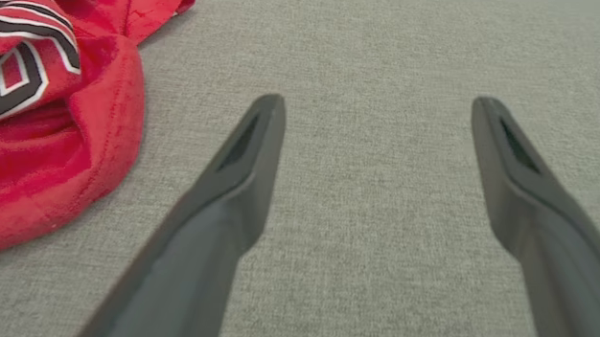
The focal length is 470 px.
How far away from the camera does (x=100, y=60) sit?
0.785 feet

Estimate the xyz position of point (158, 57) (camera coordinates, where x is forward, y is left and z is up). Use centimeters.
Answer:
(28.1, 8.3, 6.6)

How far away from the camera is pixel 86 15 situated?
0.891 feet

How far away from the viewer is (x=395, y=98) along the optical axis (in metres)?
0.27

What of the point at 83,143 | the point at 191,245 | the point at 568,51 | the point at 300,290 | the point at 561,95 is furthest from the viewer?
the point at 568,51

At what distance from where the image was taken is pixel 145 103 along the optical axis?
0.838 ft

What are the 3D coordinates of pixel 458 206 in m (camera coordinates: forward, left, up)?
(0.221, -0.076, -0.018)

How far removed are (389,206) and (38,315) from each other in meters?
0.14

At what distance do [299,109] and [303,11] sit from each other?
10.8 cm

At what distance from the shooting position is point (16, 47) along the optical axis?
207 millimetres

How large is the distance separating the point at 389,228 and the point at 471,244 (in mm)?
37

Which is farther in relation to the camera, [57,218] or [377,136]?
[377,136]

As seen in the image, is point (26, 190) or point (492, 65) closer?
point (26, 190)

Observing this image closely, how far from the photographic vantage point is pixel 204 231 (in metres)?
0.08

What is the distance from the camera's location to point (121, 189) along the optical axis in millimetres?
221

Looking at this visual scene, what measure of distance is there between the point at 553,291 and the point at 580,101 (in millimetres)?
262

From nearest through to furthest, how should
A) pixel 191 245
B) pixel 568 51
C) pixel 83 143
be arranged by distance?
pixel 191 245 < pixel 83 143 < pixel 568 51

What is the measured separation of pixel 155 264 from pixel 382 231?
0.496 feet

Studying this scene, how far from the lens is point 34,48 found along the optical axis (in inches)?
8.25

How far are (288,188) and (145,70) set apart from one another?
117 millimetres

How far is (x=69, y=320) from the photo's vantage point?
187 mm

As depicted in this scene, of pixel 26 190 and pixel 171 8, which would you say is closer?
pixel 26 190

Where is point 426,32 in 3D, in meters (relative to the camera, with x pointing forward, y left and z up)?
(0.322, -0.092, 0.099)
